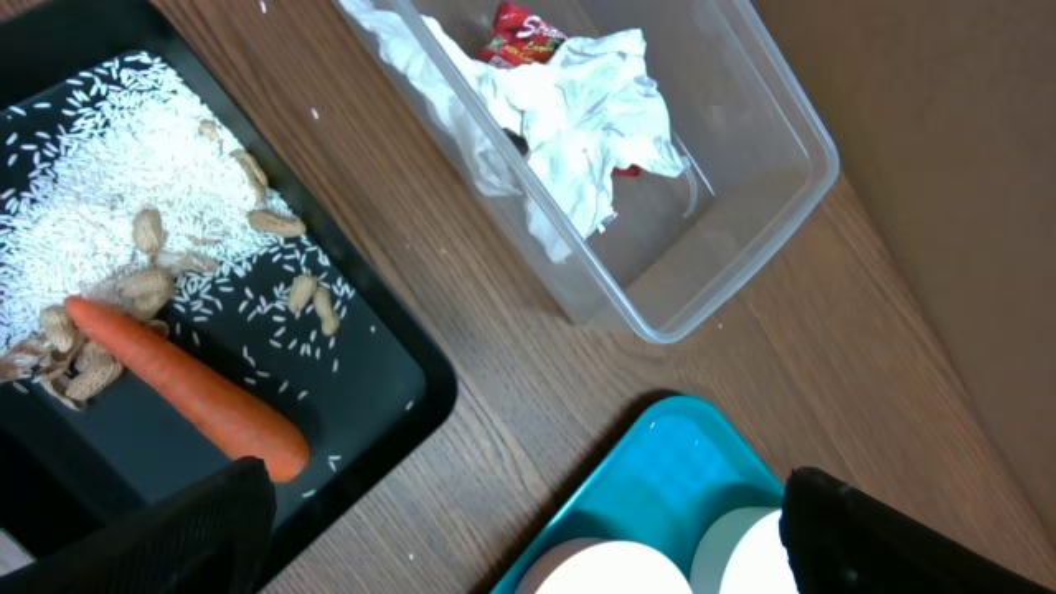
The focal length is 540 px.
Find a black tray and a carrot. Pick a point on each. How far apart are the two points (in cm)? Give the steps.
Black tray: at (122, 452), depth ≈ 26.8 cm
Carrot: at (240, 423), depth ≈ 26.4 cm
Gap in the image plane ≈ 6.4 cm
Depth gap = 26.8 - 26.4 = 0.4 cm
Total distance = sqrt(gap in the image plane^2 + depth gap^2) = sqrt(6.4^2 + 0.4^2) = 6.4 cm
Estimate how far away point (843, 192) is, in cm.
47.6
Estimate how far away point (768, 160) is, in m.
0.364
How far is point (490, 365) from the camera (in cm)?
34.4
